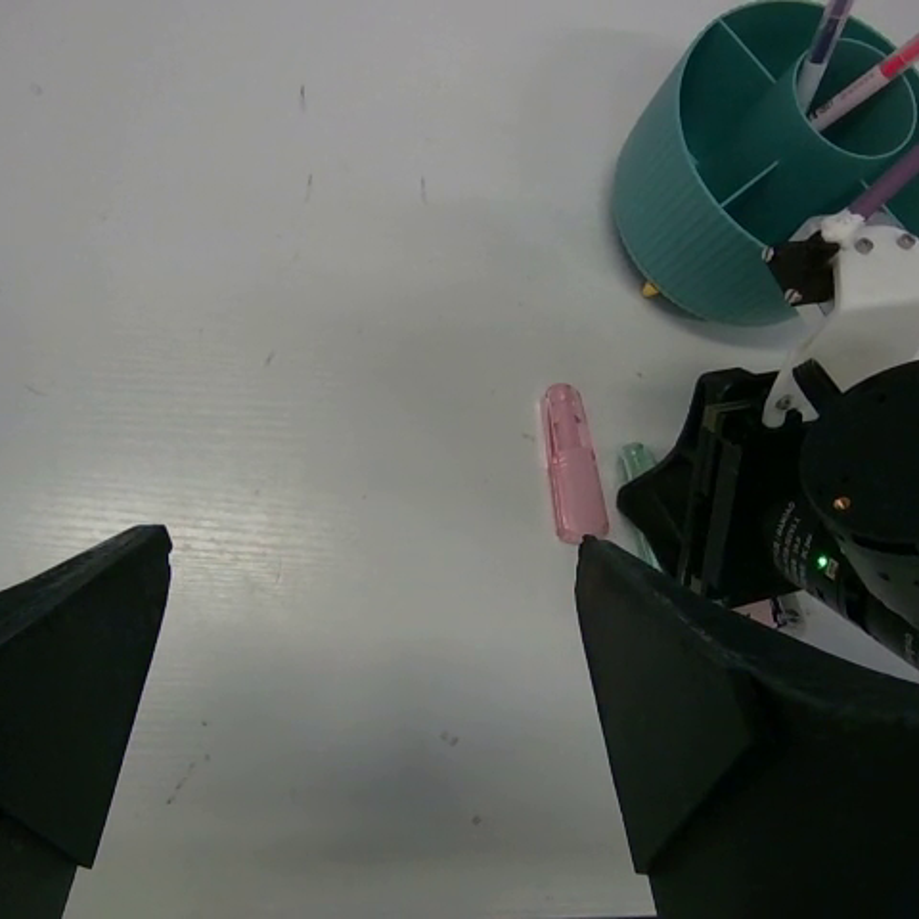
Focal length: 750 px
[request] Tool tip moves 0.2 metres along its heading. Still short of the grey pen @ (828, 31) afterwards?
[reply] Yes
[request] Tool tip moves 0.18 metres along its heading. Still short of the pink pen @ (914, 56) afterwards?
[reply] Yes
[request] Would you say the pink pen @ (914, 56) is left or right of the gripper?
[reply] Right
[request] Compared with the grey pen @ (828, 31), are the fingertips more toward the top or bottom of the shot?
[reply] Bottom
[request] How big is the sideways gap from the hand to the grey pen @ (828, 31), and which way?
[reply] 18.9 centimetres to the right
